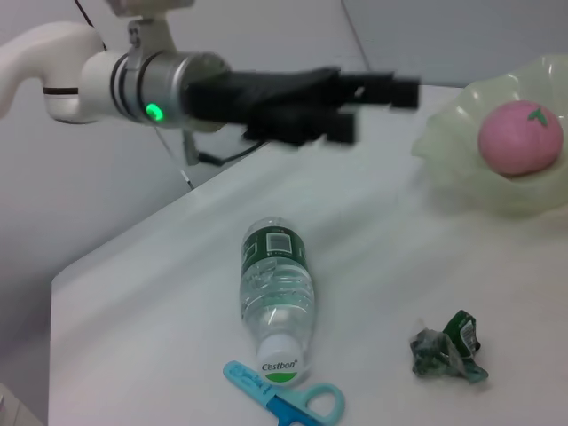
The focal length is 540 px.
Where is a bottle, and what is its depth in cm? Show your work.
Position in the image: (277, 288)
Edges: (240, 301), (313, 301)
Size in the image = 313 − 240 = 73 px
True size ≈ 5.6 cm
Depth = focal length × true size / size in the image = 540 × 5.6 / 73 = 41.4 cm
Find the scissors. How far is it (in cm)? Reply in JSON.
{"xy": [287, 404], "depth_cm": 36.6}
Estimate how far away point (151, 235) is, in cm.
75.8
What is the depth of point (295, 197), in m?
0.653
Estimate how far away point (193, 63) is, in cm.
37.6
